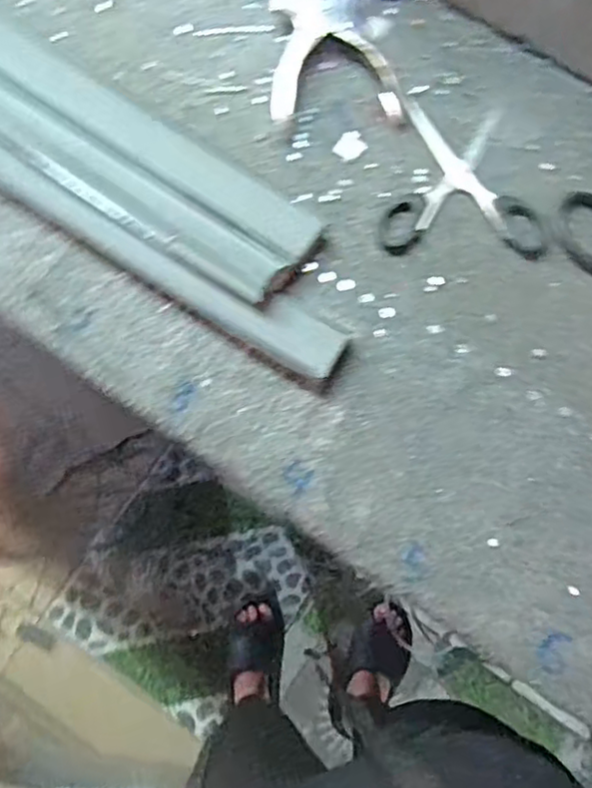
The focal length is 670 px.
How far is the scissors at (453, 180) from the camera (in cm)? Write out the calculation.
Opposite edges: (378, 235), (547, 235)
True span across the line of sight ~ 13.1 cm
Apparent span = 547 - 378 = 169 px
Distance from the camera = focal length * true span / apparent span = 670 * 13.1 / 169 = 51.9 cm
